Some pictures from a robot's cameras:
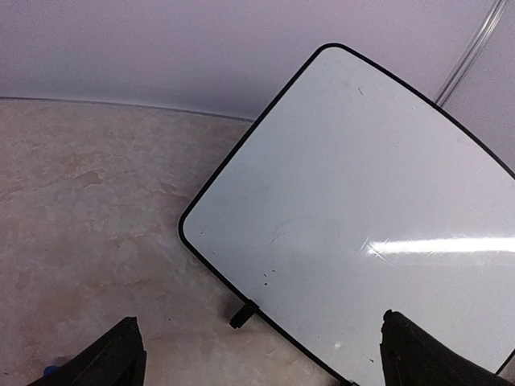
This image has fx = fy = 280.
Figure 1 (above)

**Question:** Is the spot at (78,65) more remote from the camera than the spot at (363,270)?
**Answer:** Yep

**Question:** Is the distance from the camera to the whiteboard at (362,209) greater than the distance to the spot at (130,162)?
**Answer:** Nope

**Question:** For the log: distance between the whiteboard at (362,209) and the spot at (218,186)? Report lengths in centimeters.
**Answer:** Around 15.7 cm

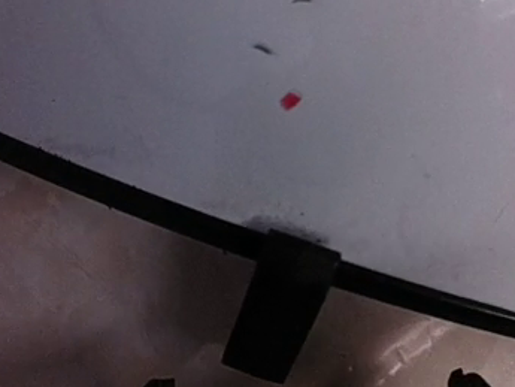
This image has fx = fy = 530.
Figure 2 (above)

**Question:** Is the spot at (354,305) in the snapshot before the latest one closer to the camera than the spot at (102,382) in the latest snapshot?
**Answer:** Nope

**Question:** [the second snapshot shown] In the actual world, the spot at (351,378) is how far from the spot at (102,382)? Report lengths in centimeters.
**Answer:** Around 5.9 cm

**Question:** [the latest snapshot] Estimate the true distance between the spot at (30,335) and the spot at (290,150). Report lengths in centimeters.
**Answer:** Around 8.2 cm

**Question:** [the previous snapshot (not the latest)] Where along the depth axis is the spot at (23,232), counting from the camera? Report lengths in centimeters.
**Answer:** Around 24.9 cm

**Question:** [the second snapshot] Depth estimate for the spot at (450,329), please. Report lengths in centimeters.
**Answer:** Around 12.3 cm

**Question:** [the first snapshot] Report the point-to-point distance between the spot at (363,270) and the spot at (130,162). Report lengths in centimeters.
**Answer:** Around 33.8 cm

